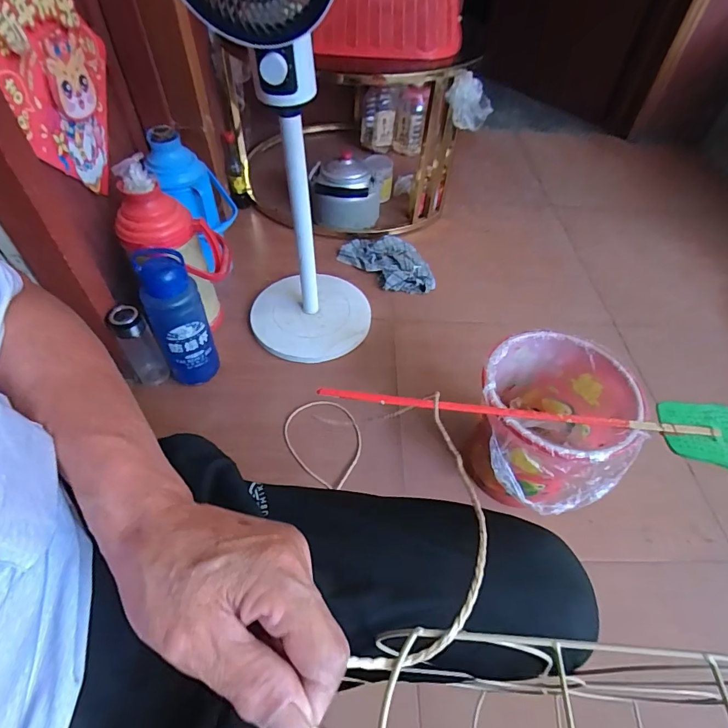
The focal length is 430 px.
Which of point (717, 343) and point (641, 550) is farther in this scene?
point (717, 343)

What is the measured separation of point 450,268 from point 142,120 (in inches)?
35.01

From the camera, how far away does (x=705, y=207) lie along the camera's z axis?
1.490m

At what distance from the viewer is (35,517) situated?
228 mm

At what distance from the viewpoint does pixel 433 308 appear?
1164 mm

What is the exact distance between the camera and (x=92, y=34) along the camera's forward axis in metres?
0.863

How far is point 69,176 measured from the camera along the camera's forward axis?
0.822 meters

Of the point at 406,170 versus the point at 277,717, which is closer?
the point at 277,717

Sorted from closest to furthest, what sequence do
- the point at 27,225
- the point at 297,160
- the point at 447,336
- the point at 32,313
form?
1. the point at 32,313
2. the point at 27,225
3. the point at 297,160
4. the point at 447,336

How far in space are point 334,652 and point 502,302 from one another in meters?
1.105

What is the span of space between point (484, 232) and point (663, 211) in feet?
2.155

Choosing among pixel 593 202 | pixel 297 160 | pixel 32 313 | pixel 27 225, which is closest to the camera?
pixel 32 313

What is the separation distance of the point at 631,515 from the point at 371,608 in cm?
74.3

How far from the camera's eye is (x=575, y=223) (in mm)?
1463

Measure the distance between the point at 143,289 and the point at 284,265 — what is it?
55.7cm

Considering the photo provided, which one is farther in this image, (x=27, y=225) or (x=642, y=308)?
(x=642, y=308)

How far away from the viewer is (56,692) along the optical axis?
0.235 meters

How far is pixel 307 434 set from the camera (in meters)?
0.898

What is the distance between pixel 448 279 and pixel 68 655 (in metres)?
1.192

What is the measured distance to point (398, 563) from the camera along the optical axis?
31.8cm

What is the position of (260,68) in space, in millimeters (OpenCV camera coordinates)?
(-151, -429, 630)

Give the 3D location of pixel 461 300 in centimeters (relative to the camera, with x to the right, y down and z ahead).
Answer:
(27.2, -17.7, 120.3)

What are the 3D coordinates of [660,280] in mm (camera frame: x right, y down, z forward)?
(858, -242, 1255)
